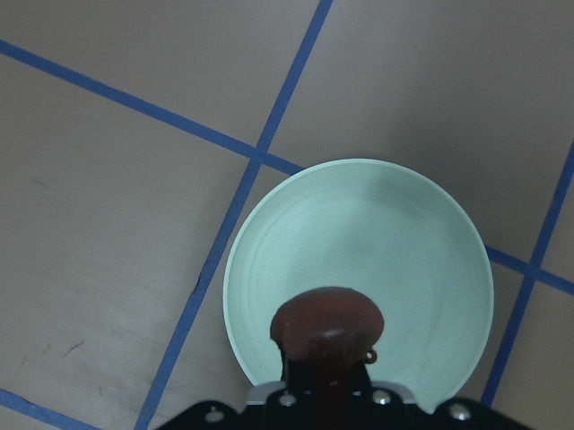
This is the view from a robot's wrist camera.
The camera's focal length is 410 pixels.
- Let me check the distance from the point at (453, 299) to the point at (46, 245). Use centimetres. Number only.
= 31.4
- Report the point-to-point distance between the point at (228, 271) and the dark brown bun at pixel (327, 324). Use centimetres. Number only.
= 16.1
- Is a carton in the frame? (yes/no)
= No
